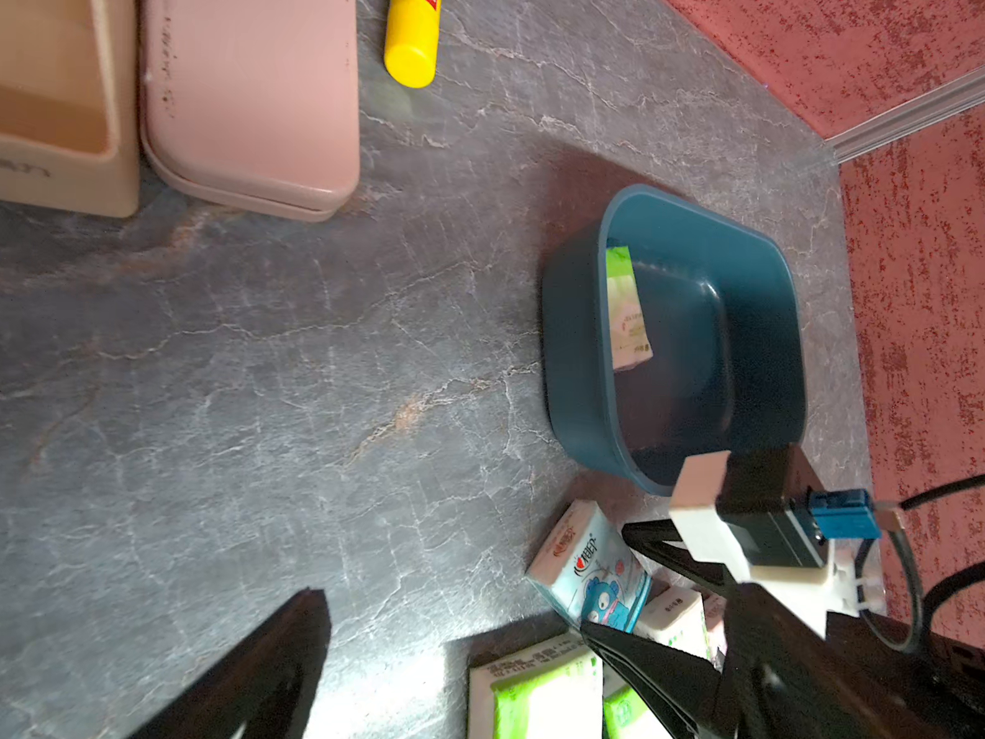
Suppose a robot must pull the pink case at <249, 120>, not push it, so it lines up with the image centre. Which side of the pink case at <249, 120> should the gripper hold, right or left? Format: JSON -> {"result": "right"}
If the gripper swept sideways toward the yellow tube, which of its sides, right or left, would the gripper reach first, as seen from the camera? Format: JSON -> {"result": "right"}
